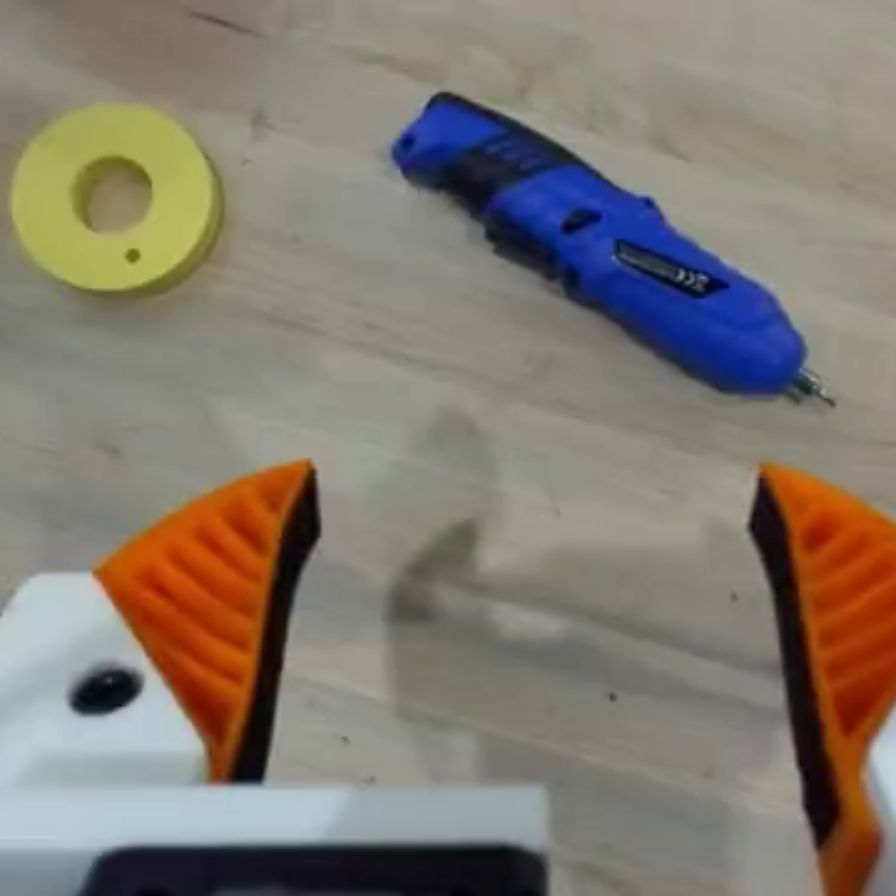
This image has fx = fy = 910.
Measured end to end, the blue screwdriver seen at (568,225) is approximately 0.221 m.
The blue screwdriver seen at (568,225) measures 0.055 m across.
By my estimate, the blue screwdriver seen at (568,225) is 0.398 m from the camera.
